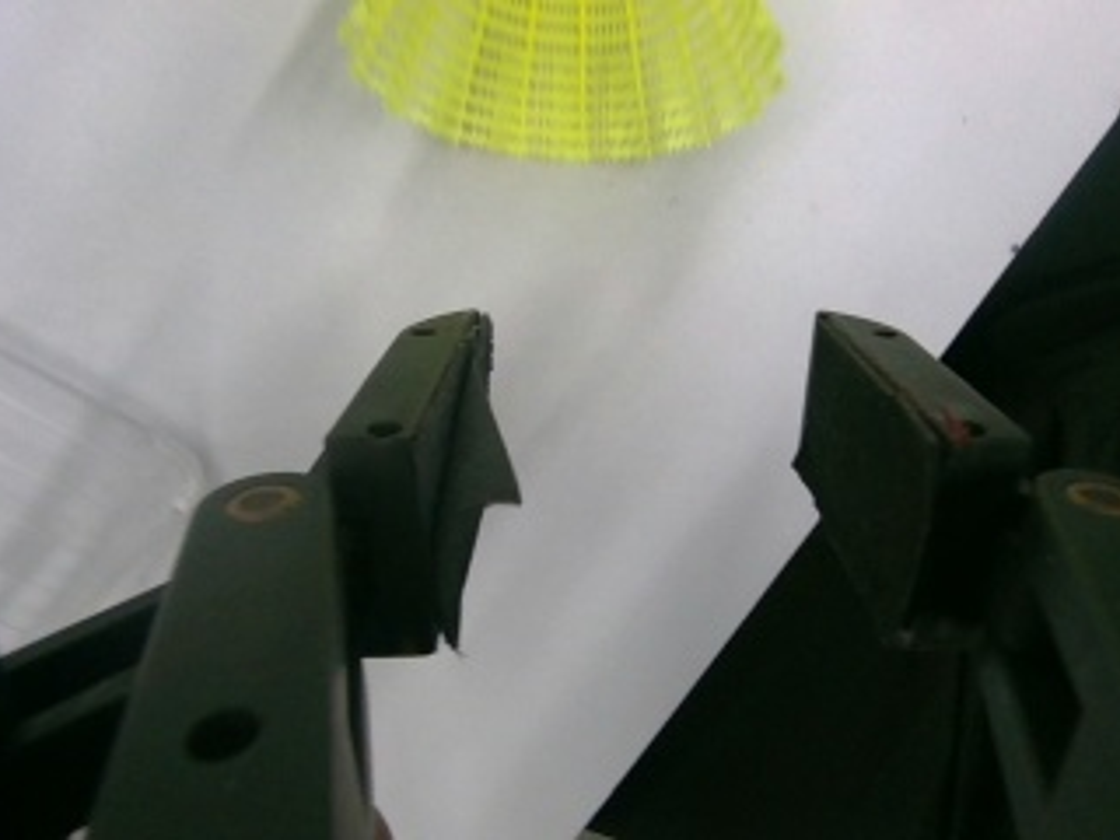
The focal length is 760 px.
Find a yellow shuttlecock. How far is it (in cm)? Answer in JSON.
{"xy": [558, 78], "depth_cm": 14.1}
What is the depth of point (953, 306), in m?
0.17
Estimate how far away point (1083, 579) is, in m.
0.07
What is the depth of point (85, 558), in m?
0.15
